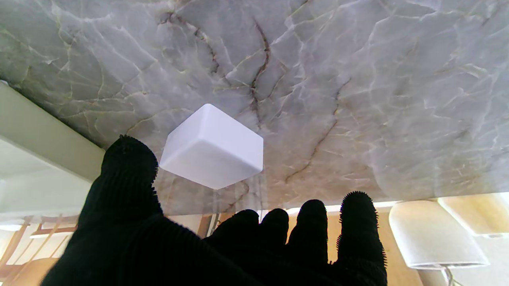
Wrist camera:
The white block sits 0.143 m from the camera.
The true width of the white block is 0.076 m.
